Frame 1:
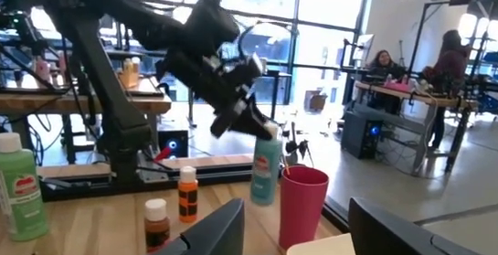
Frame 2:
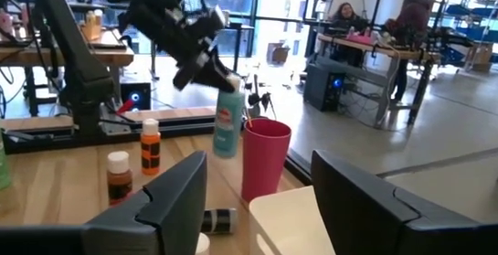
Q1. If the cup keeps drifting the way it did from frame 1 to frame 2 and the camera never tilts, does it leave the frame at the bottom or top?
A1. top

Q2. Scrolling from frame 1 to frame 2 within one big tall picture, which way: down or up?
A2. down

